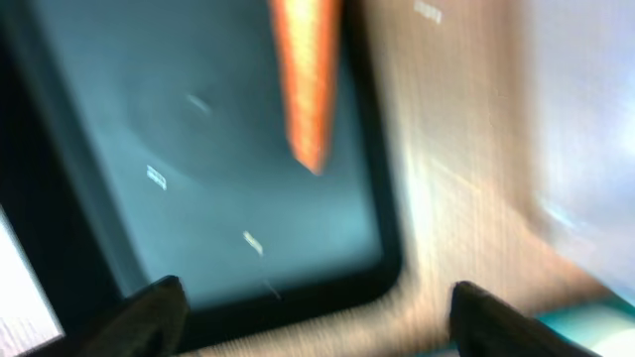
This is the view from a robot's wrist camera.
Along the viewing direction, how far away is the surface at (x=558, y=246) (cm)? 23.4
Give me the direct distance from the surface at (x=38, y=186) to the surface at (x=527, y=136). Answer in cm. 28.7
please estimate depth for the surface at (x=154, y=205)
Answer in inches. 7.5
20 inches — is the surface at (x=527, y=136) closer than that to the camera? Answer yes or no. Yes
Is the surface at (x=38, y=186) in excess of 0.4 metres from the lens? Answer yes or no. No
